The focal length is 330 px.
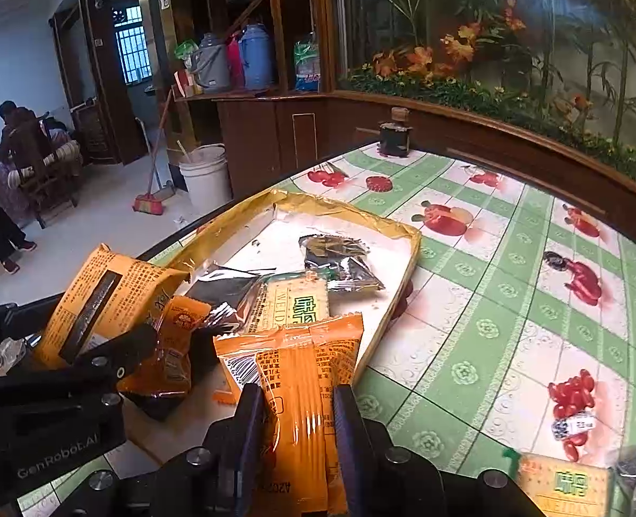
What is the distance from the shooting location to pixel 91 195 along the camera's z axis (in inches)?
101.97

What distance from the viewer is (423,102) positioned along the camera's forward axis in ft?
3.845

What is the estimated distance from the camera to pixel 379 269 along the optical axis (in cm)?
33.0

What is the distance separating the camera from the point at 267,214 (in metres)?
0.387

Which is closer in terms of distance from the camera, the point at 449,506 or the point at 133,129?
the point at 449,506

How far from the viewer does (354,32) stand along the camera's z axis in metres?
1.223

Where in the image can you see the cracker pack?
(564, 491)

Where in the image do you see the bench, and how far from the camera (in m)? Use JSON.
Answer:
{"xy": [473, 314], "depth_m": 0.280}

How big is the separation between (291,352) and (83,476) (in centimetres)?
20.4

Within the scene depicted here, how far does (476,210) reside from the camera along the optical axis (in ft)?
1.436

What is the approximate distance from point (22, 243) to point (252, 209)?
2870 mm

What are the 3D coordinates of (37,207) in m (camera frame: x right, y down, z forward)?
(-2.592, -0.610, 2.255)

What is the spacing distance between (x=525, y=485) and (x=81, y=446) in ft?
0.771

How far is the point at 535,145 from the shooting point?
951mm

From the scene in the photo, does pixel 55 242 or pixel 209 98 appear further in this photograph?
pixel 55 242

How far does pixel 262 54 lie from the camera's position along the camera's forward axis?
1.403m

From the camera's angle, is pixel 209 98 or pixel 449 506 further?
pixel 209 98

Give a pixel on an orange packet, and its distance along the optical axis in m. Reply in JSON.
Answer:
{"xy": [301, 411], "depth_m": 0.103}

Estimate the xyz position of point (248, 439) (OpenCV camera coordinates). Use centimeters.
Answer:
(-1.8, 4.8, 7.7)

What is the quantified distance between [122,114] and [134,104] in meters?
0.569
